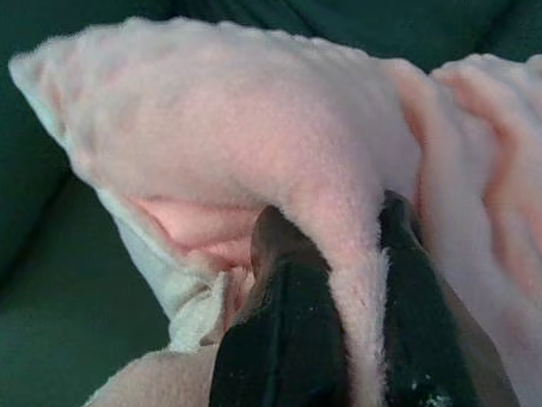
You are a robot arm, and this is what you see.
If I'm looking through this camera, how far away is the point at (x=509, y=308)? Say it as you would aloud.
Nine centimetres.
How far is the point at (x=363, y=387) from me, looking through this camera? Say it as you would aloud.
Six centimetres.
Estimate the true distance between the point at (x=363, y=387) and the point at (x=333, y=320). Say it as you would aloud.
One centimetre.
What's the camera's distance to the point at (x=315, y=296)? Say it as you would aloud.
Six centimetres.
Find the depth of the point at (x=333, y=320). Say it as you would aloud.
Six centimetres.
